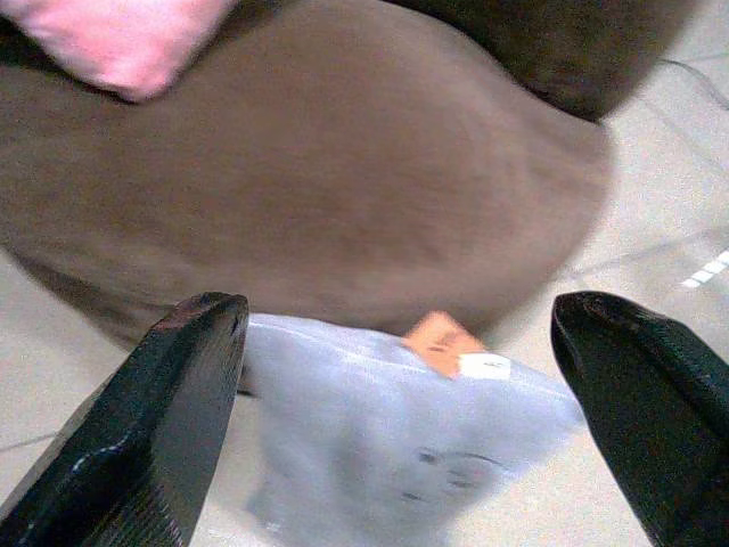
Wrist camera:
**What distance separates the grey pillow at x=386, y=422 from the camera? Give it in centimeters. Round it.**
The grey pillow at x=386, y=422 sits about 34 cm away.

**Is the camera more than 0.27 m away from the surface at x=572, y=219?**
Yes

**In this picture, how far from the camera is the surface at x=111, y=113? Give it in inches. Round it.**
Estimated at 17 in.

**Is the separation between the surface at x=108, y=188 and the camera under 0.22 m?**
No

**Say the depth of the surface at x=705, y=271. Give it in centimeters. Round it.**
I'd say 91 cm.

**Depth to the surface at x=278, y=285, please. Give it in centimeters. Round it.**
Roughly 38 cm.

